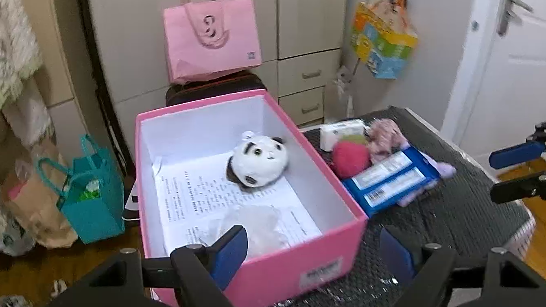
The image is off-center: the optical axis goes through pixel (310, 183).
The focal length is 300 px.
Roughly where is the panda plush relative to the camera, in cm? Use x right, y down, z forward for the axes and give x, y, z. (-6.6, -0.2, 40.3)
